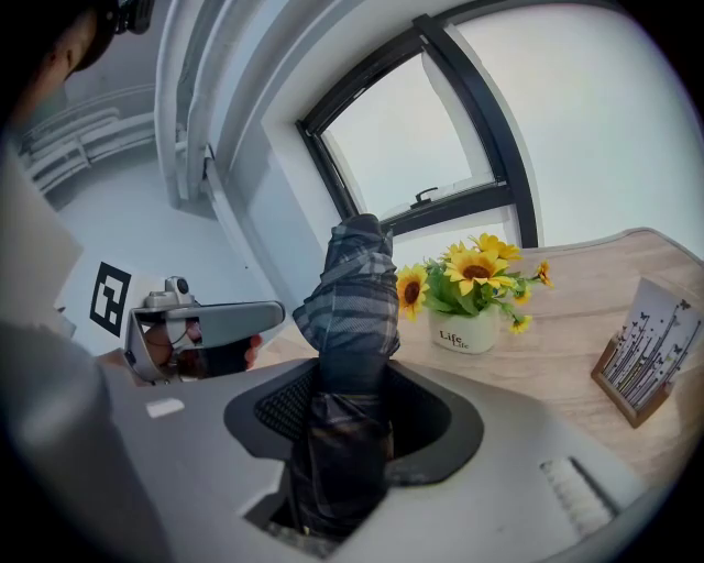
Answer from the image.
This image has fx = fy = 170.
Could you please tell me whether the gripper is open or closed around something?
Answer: Closed around an object
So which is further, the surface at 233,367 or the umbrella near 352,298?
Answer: The surface at 233,367.
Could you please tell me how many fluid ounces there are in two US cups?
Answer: There are 16 US fluid ounces in two US cups.
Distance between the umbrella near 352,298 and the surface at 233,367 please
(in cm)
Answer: About 14.5 cm.
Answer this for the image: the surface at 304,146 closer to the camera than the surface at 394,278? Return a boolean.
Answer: False
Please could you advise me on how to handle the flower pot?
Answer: Hold the pot, not the flowers
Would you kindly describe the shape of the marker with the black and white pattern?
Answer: The marker is square, though it looks slightly skewed from this angle.
